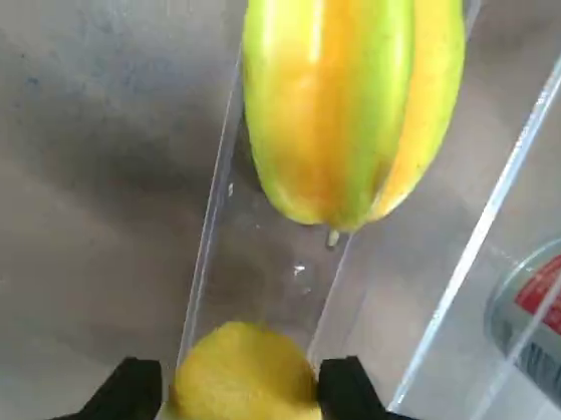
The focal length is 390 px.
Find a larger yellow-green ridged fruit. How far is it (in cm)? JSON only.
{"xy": [350, 99], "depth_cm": 10.7}
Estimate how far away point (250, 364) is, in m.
0.13
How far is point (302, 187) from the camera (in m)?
0.13
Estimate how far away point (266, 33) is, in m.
0.11
